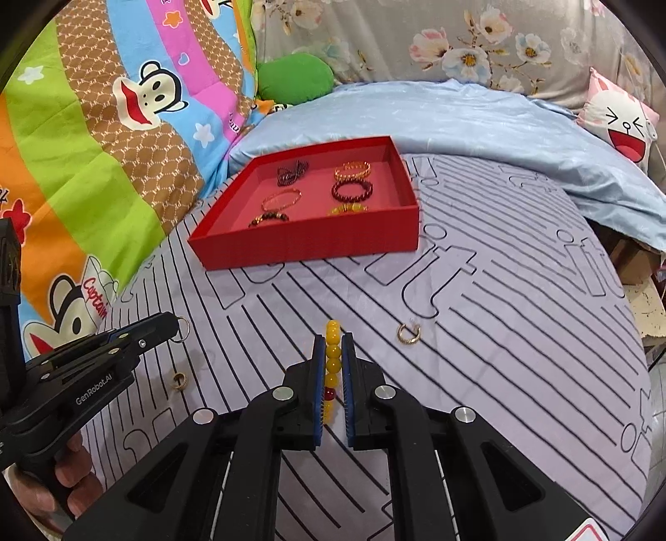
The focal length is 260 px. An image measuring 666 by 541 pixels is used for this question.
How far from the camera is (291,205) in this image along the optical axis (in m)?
0.348

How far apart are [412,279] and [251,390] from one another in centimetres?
16.4

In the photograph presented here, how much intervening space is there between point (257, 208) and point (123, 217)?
255 mm

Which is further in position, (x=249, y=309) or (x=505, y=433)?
(x=249, y=309)

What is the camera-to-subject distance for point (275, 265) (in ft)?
0.869

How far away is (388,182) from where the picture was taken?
346mm

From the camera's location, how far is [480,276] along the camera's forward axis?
0.207 metres

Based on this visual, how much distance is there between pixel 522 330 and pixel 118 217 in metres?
0.564

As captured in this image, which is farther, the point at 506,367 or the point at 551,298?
the point at 551,298

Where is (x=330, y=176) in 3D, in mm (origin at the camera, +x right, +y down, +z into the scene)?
(-6, -168, 393)

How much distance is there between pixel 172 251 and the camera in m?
0.337

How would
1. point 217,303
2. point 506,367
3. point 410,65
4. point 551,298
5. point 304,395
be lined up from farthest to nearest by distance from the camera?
point 410,65 → point 217,303 → point 551,298 → point 506,367 → point 304,395

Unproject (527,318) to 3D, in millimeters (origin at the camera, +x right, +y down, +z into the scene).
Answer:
(158, 32, 166)

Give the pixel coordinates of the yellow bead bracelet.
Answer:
[333, 358]

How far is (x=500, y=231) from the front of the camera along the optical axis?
23.9cm

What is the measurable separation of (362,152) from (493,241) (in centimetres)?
26.1

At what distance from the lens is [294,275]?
250 mm

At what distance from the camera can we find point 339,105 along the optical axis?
2.244 feet
